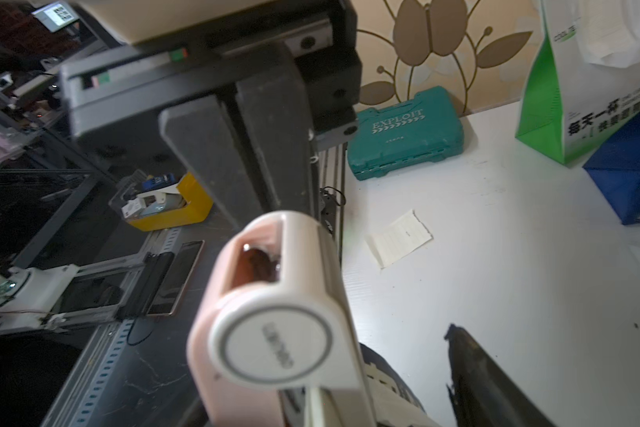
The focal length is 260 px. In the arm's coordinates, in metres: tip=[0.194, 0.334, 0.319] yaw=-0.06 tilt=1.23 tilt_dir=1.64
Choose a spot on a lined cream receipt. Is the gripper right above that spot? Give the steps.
Lined cream receipt: pixel (389, 244)
Spot straight below the gripper: (431, 424)
Offset right in the picture ≈ -0.024 m
Offset up in the picture ≈ 0.236 m
Picture right, in the arm's axes = (cos(yaw), sin(yaw)) = (cos(-0.06), sin(-0.06)) = (0.998, -0.060)
Picture up, in the arm's axes = (-sin(yaw), cos(yaw)) = (0.060, 0.998)
Move = offset right * picture right + offset up * picture up = -0.024 * (0.998, -0.060) + 0.236 * (0.060, 0.998) = (-0.010, 0.237) m
Target = tip + move = (0.194, 0.334) + (-0.010, 0.237) = (0.184, 0.571) m
Length of the move = sqrt((-0.010)^2 + 0.237^2) = 0.237 m
Lined up (within 0.02 m)? 0.237 >= 0.02, so no
